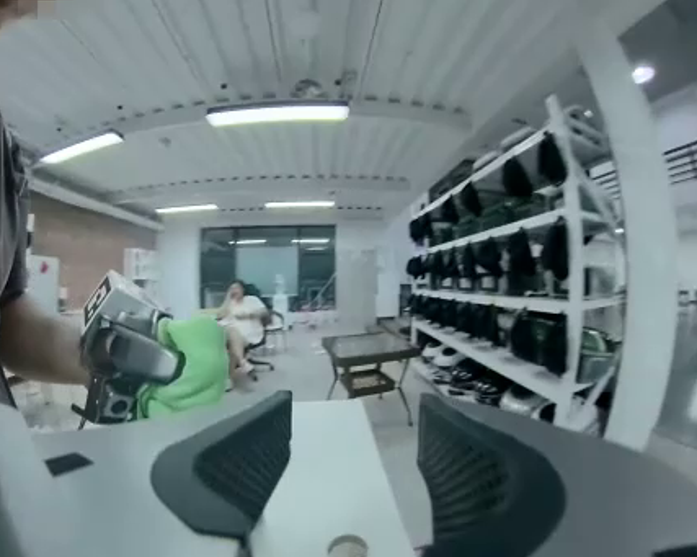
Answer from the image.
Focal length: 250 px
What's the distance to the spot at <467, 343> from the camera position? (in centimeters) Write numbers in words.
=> one hundred seventy-seven centimetres
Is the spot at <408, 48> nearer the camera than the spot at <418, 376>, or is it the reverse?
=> the spot at <408, 48>
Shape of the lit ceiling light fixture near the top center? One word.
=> Rectangular
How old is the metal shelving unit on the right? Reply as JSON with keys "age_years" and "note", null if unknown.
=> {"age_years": null, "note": "can't tell the shelving's age from a photo"}
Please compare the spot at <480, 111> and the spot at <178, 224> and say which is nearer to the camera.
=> the spot at <480, 111>
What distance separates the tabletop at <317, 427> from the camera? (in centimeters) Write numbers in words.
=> sixty centimetres
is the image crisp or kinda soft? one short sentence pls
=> It's fairly soft, with fine detail smeared.
